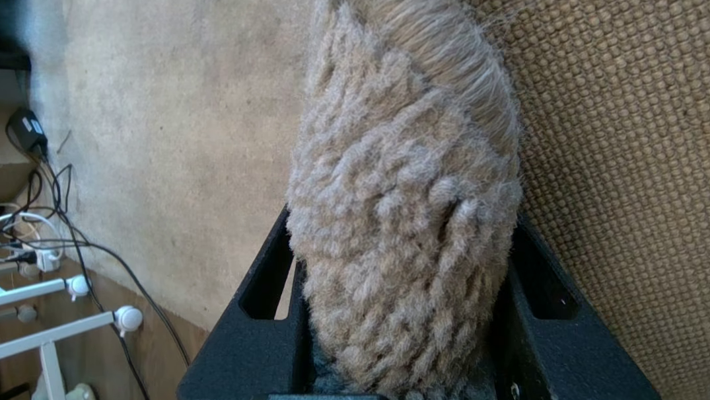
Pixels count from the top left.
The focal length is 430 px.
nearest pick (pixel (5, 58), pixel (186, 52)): pixel (186, 52)
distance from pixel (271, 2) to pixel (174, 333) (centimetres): 58.7
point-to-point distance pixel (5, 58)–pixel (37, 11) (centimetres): 14.0
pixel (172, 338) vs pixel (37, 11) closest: pixel (172, 338)
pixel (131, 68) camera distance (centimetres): 72.8
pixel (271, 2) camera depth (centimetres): 50.2
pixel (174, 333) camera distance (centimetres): 76.5
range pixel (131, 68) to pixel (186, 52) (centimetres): 17.4
